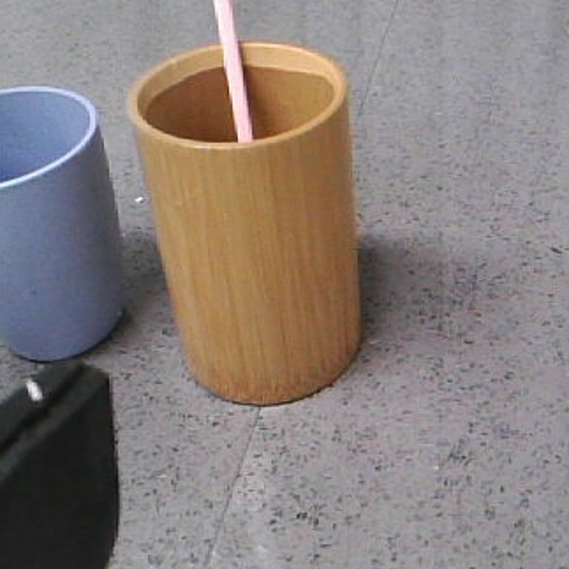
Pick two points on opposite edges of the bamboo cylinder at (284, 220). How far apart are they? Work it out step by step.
Real size ~ 7.6 cm
Endpoints: (157, 231), (355, 215)
Size in the image = sqrt((355 - 157)**2 + (231 - 215)**2) = 199 px
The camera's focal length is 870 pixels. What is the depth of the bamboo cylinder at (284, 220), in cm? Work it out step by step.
Distance = focal length * real size / size in the image = 870 * 7.6 / 199 = 33.2 cm
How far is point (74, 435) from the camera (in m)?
0.104
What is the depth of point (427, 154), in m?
0.517
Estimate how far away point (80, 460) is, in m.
0.105
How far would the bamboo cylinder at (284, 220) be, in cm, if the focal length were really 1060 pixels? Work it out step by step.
Distance = focal length * real size / size in the image = 1060 * 7.6 / 199 = 40.5 cm
